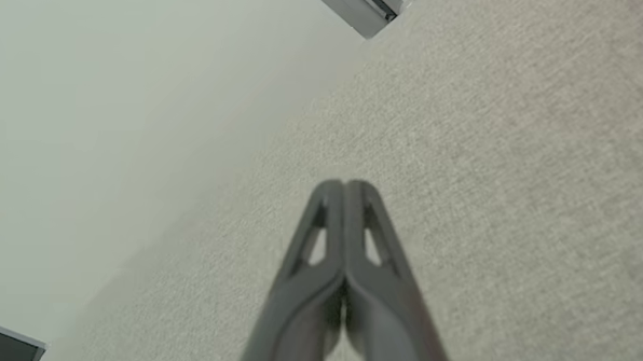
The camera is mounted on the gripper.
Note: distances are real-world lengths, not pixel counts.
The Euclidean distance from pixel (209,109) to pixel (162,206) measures 21.8 cm.
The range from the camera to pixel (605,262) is 14.8 cm.
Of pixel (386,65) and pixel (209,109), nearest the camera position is pixel (386,65).
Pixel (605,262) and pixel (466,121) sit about 9.7 cm from each other.
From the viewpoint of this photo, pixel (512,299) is 16.5 cm away.
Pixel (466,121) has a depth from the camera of 22.9 cm.
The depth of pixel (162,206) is 89.4 cm.
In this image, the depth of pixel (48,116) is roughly 77.9 cm.
